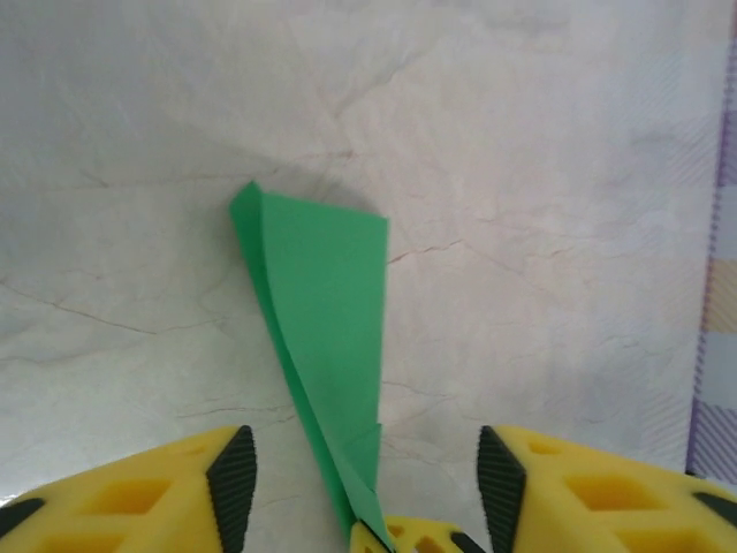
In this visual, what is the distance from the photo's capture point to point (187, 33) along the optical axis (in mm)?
152

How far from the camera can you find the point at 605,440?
372 mm

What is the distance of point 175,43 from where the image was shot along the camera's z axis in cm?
15.0

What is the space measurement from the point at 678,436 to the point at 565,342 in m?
0.28

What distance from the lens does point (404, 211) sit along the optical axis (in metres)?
0.22

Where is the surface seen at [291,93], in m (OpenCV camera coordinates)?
(-0.028, -0.072, 0.177)

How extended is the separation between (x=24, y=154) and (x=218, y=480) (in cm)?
11.5

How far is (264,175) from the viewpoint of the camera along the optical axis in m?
0.17

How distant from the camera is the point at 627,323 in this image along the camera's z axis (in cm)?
37.7

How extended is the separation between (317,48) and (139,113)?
0.250 feet

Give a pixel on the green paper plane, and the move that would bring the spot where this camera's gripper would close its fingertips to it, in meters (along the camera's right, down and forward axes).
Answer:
(328, 311), offset (-0.015, -0.021, 0.102)

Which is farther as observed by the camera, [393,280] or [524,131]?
[524,131]

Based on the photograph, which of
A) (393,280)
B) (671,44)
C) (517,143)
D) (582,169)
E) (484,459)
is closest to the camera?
(484,459)

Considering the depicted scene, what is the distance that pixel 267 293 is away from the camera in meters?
0.18

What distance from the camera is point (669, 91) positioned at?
39.3 centimetres

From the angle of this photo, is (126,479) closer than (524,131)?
Yes

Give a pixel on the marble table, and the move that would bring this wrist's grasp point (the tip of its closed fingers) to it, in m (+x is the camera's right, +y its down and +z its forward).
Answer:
(553, 173), offset (0.124, -0.103, 0.200)

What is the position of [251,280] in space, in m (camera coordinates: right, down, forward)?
(-0.042, 0.001, 0.174)

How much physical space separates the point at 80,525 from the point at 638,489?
76 millimetres
